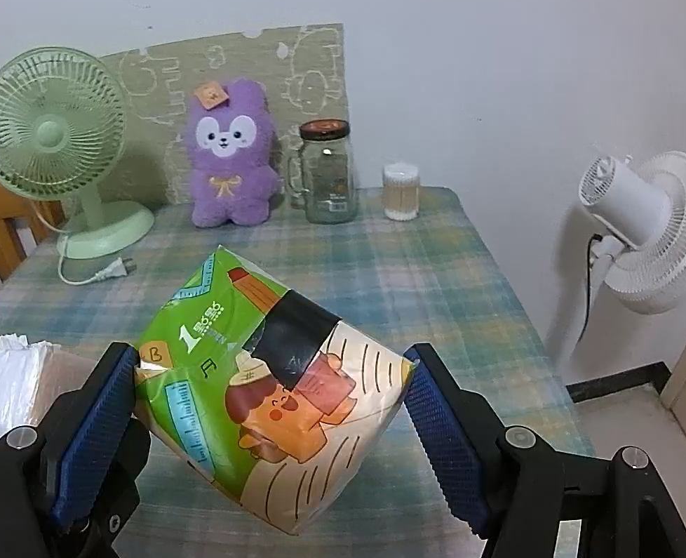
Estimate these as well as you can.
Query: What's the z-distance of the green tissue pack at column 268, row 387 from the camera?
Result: 10.5 cm
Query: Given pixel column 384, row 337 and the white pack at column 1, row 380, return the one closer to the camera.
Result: the white pack at column 1, row 380
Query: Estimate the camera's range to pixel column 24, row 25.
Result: 49.4 cm
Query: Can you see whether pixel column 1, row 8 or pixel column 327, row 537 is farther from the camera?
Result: pixel column 1, row 8
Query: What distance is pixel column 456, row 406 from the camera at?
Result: 9.2 cm
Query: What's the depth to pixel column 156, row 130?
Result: 64.1 cm
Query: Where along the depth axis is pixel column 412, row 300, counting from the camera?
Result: 47.5 cm
